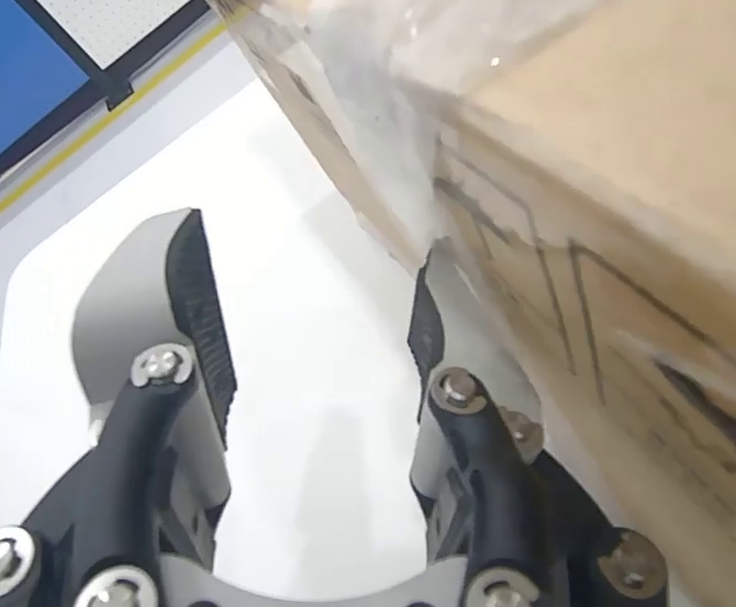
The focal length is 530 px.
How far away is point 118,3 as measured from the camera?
1849 mm

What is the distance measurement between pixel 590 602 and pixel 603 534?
0.010 metres

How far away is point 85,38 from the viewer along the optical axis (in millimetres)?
1874

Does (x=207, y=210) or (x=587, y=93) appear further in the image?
(x=207, y=210)

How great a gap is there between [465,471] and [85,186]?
203.6 cm

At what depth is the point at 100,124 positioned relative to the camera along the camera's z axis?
2.027 m

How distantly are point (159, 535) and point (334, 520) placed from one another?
151 millimetres

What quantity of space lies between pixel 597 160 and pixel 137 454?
0.069m

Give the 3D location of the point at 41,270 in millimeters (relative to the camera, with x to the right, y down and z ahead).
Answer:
(-268, -26, 404)

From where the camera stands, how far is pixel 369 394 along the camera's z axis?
23.2cm

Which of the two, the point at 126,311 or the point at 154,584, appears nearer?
the point at 154,584

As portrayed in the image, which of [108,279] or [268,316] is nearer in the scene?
[108,279]

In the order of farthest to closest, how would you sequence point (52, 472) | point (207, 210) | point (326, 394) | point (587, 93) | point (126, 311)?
point (207, 210), point (52, 472), point (326, 394), point (126, 311), point (587, 93)

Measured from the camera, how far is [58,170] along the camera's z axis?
1966mm

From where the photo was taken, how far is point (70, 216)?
5.566ft

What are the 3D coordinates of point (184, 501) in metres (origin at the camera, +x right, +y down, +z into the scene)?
(-0.028, 0.031, 0.081)

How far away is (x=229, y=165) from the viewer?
14.26 inches

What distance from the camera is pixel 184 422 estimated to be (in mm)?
82

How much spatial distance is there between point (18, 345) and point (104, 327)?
13.48 inches

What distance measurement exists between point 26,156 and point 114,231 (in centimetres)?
219.7

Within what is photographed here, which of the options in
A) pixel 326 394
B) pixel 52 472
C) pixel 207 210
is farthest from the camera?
pixel 207 210

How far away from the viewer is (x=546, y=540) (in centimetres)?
7.2

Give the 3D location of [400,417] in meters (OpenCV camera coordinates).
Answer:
(0.013, 0.046, 0.221)
